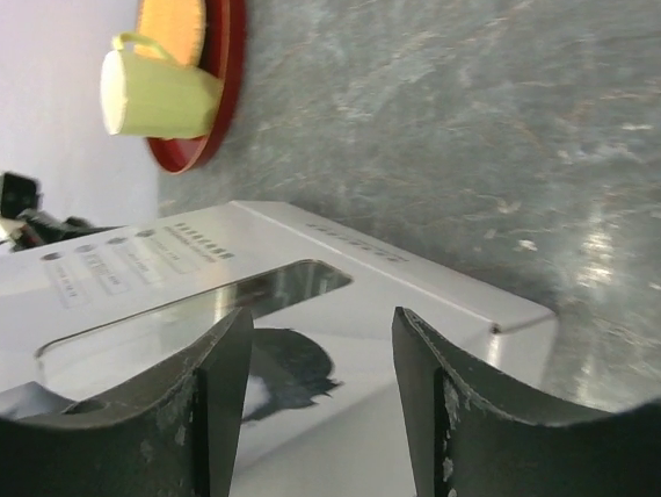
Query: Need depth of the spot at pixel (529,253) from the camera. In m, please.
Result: ~0.252 metres
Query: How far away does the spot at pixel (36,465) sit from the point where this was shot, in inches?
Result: ~1.7 inches
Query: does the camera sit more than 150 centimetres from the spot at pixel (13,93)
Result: no
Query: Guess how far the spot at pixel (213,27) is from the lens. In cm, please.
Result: ~50.4 centimetres
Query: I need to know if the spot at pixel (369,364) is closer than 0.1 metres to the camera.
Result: no
